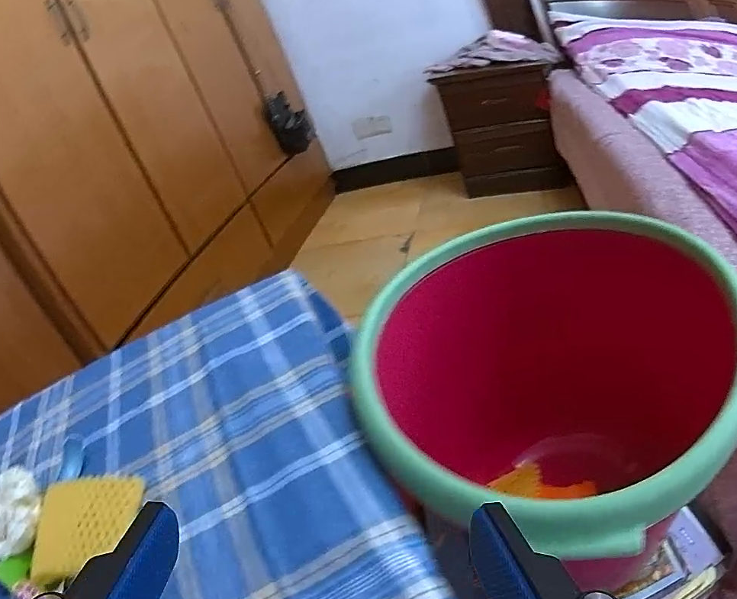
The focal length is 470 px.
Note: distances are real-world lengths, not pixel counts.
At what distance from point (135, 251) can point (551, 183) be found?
4.906ft

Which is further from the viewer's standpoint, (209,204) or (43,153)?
(209,204)

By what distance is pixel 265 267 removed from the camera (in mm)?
1618

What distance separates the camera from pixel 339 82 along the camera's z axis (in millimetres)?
2016

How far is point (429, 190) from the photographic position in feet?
6.735

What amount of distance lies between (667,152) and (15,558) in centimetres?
102.1

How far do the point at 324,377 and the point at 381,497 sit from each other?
0.112 m

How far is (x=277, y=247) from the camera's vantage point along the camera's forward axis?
5.580 feet

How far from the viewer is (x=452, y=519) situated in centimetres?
20.5

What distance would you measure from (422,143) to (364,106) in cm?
31.6

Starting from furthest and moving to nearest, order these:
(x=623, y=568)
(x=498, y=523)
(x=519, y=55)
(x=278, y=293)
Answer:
(x=519, y=55) → (x=278, y=293) → (x=623, y=568) → (x=498, y=523)

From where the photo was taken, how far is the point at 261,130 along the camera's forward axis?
5.509 feet

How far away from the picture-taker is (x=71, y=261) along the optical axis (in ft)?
2.815

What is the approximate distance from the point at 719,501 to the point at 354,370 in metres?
0.411

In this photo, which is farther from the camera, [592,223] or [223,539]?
[592,223]

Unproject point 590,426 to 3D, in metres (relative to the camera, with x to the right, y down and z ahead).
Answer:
(0.218, 0.113, 0.410)

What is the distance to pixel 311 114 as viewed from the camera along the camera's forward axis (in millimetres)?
2135

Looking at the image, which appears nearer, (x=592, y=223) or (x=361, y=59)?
(x=592, y=223)

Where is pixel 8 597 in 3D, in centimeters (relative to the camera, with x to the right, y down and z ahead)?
(-25.8, 20.1, 21.1)

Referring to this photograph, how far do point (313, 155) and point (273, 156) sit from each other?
0.375 m

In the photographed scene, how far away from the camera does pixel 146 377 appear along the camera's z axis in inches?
15.51

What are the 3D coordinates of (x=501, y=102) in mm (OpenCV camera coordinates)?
(497, -746, 1608)

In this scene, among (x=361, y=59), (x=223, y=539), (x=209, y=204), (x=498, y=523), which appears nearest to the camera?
(x=498, y=523)
